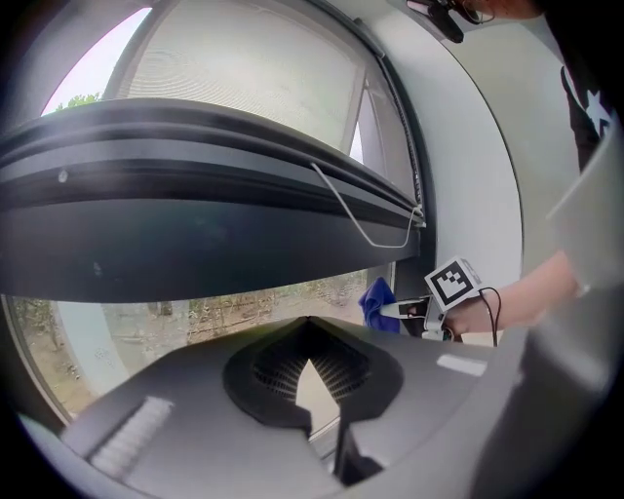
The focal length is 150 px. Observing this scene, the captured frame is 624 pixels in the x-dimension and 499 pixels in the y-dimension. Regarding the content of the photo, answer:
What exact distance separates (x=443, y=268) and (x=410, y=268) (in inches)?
9.14

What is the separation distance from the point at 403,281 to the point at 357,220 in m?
0.359

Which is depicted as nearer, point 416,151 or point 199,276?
point 199,276

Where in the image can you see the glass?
[176,323]

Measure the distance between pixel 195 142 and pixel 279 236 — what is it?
86 millimetres

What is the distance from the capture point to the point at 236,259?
99 mm

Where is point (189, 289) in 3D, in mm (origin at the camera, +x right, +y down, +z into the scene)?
(-80, 28, 80)

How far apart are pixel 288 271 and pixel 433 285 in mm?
224

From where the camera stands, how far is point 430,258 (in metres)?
0.353

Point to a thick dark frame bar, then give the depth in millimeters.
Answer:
(196, 215), 80 millimeters

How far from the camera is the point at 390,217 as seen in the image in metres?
0.213

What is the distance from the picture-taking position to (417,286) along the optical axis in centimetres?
37.9

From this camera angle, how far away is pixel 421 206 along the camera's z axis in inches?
12.93

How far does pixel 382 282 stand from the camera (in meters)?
0.295

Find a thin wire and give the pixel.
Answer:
(360, 229)

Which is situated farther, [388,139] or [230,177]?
[388,139]

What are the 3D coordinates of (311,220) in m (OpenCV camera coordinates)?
(0.002, -0.025, 0.134)

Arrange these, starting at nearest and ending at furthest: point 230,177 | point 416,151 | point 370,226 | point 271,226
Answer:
point 230,177 < point 271,226 < point 370,226 < point 416,151

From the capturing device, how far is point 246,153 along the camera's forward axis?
8.0cm

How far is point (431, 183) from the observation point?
34.1cm

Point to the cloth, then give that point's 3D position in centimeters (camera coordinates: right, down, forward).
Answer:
(377,303), at (13.8, 11.4, 27.4)
